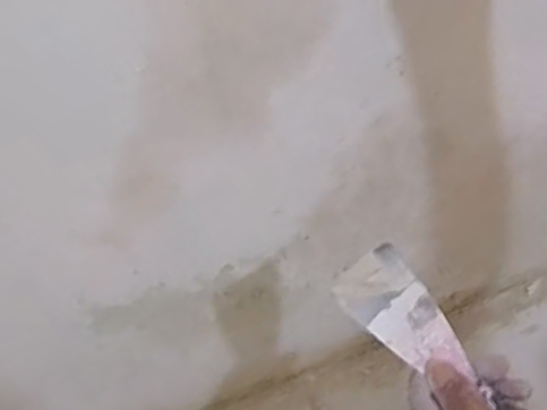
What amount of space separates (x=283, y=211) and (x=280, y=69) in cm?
13.2

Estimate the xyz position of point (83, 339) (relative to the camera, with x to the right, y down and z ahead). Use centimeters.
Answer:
(-13.3, 10.0, 59.8)

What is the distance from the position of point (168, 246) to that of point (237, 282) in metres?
0.078

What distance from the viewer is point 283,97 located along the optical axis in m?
0.498

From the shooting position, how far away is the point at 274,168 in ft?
1.777

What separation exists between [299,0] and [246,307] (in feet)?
0.959

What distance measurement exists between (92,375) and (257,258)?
0.521 feet

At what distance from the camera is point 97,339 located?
60.0cm

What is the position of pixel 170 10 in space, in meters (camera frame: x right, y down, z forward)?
(-0.051, -0.105, 0.434)

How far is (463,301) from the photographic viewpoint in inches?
29.79

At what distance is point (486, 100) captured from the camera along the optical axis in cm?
55.6

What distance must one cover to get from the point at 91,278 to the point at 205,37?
20.1cm

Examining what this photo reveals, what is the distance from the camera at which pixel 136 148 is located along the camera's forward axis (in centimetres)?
48.8

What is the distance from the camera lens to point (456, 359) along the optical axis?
0.445 m

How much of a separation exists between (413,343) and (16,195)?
0.810 ft

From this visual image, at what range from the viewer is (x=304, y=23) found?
462mm

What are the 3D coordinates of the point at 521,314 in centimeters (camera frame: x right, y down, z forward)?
(27.0, 12.0, 77.3)

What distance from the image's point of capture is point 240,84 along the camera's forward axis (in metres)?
0.481
